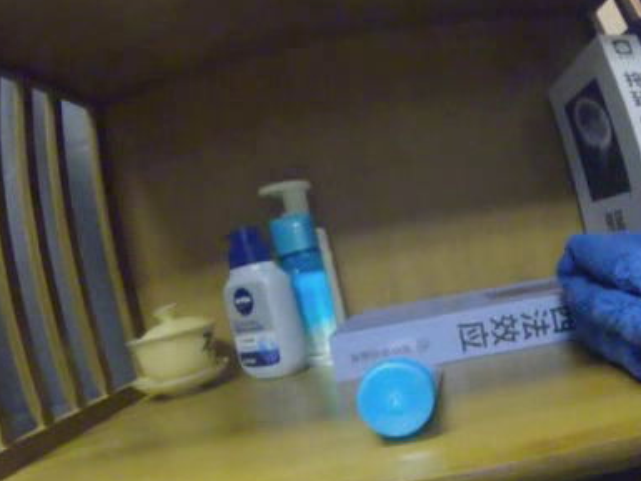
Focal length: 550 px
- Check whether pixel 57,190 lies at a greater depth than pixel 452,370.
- yes
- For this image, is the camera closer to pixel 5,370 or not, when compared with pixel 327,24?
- yes
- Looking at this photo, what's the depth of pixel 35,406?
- The camera is 13.4 inches from pixel 35,406.
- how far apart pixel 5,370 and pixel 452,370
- Around 12.1 inches, point to point.
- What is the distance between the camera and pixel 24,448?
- 12.0 inches from the camera.
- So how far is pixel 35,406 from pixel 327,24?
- It's about 17.8 inches.
